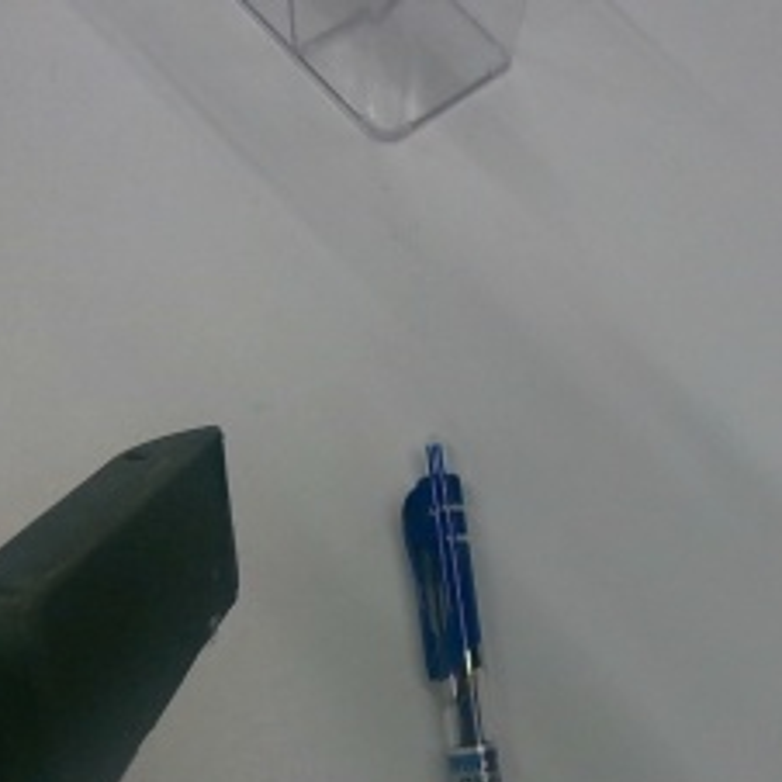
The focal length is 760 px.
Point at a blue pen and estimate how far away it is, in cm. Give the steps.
Pixel: (437, 527)
Edge pixels: (422, 642), (477, 635)
Span in the image = √((477 − 422)² + (642 − 635)²) = 55 px
True span ≈ 1.4 cm
Distance from the camera = focal length × true span ÷ span in the image = 760 × 1.4 ÷ 55 = 19.3 cm
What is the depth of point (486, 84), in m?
0.25
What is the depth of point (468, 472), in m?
0.20
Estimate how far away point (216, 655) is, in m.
0.18
